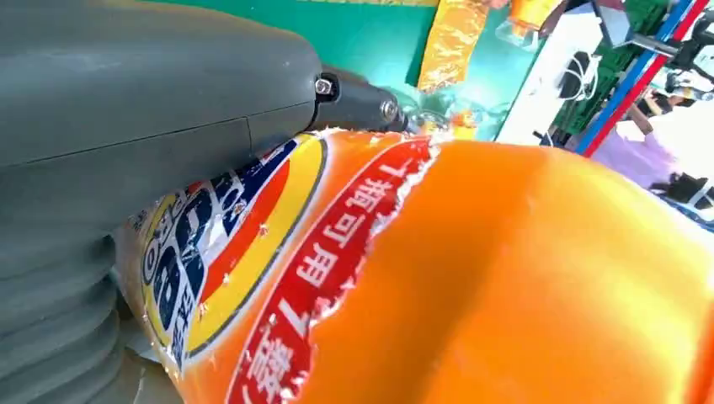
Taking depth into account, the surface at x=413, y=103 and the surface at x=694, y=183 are 225 centimeters apart.
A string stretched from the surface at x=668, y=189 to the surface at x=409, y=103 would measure 216 centimeters.
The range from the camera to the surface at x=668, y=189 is 194 centimeters.
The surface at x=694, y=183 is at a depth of 193 centimeters.
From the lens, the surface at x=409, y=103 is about 49 centimeters away.
